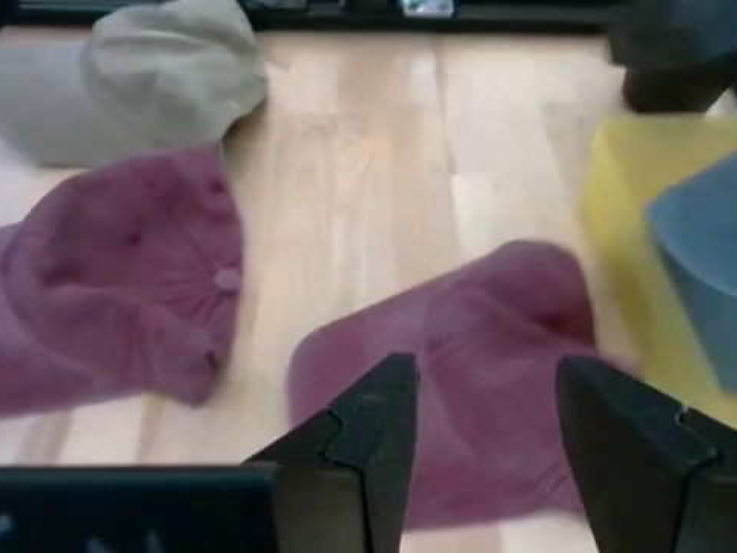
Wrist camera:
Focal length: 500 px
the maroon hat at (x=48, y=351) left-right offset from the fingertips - 22.5cm to the left
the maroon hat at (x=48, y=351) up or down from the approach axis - down
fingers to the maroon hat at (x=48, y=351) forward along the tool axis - 14.3cm
